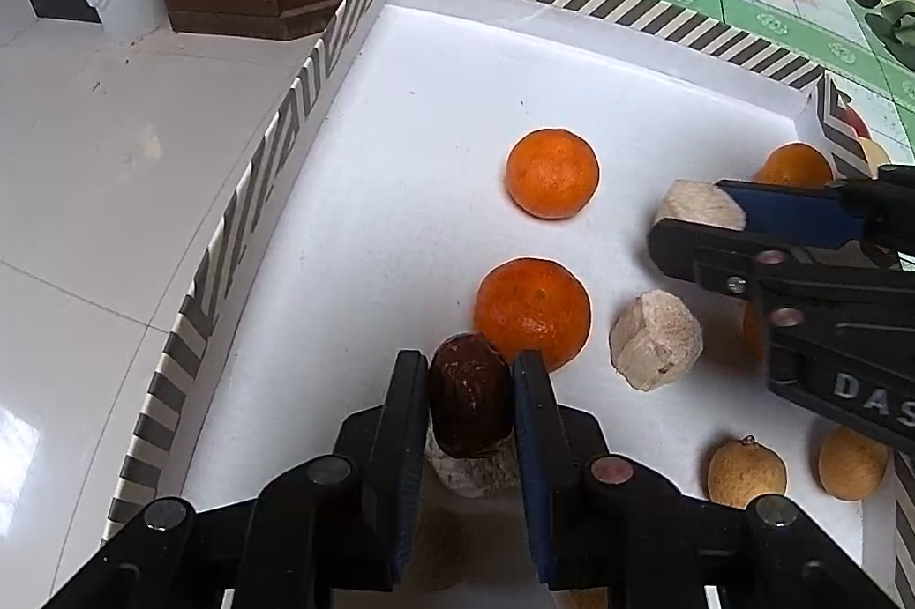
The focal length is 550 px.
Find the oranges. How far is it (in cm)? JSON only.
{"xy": [551, 172], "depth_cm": 17.0}
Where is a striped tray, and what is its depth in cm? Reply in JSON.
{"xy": [283, 151], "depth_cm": 15.6}
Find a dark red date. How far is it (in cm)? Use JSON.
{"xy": [468, 394], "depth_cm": 11.1}
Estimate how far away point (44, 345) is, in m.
0.87
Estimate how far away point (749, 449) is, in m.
0.13
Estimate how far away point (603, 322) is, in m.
0.17
